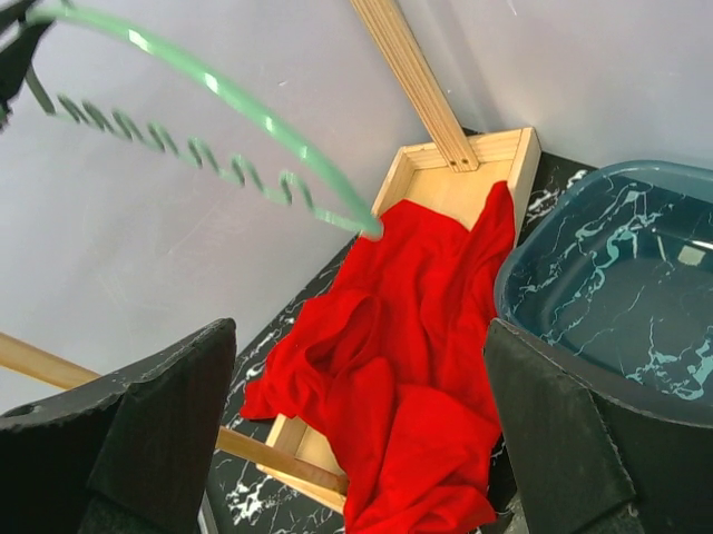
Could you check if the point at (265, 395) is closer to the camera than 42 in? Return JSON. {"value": true}
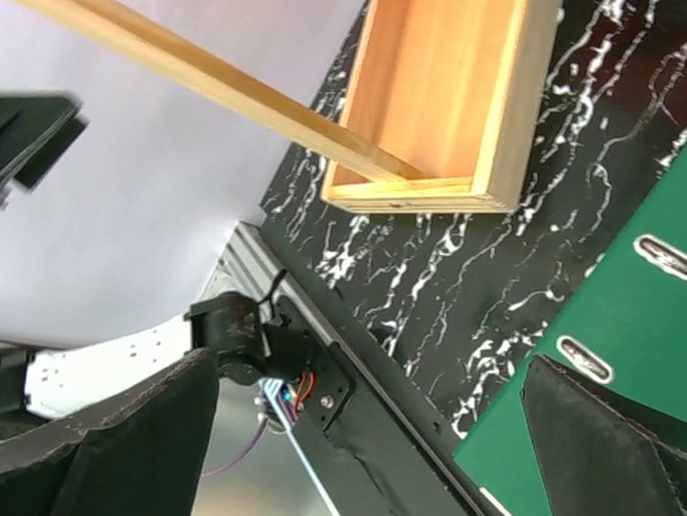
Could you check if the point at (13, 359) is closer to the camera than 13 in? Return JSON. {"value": false}
